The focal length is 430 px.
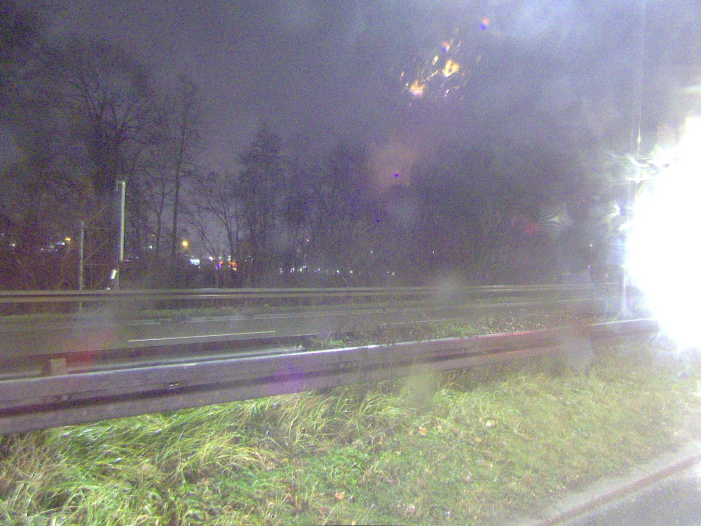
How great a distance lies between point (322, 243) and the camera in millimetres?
23033

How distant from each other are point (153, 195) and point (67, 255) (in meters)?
25.4

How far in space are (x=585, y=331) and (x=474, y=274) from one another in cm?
1886

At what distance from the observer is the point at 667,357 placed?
6191mm

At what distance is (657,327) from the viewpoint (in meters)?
6.25

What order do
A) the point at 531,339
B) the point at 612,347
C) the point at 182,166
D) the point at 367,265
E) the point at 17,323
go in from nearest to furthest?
the point at 531,339, the point at 612,347, the point at 17,323, the point at 367,265, the point at 182,166

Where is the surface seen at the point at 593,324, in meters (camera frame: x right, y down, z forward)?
(3.02, 0.74, 5.32)

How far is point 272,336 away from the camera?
8429 mm

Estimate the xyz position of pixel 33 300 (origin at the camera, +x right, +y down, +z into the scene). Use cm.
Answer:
(-944, 107, 1299)

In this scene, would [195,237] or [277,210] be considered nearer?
[195,237]

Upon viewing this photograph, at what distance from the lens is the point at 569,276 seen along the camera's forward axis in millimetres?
29288

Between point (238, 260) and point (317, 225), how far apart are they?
6385 millimetres

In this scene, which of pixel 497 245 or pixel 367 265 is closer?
pixel 367 265

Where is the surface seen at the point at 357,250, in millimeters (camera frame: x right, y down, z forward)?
(339, -605, 21271)

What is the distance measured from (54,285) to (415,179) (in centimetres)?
4673

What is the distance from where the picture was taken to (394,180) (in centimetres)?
5331

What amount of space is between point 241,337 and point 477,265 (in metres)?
20.8

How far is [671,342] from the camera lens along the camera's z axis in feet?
21.2

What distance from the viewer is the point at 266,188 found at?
40862 mm

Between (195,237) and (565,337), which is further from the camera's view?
(195,237)

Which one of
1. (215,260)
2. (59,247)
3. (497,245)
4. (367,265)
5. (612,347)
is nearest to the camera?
(612,347)

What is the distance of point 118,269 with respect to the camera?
12664 mm

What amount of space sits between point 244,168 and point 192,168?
530 cm
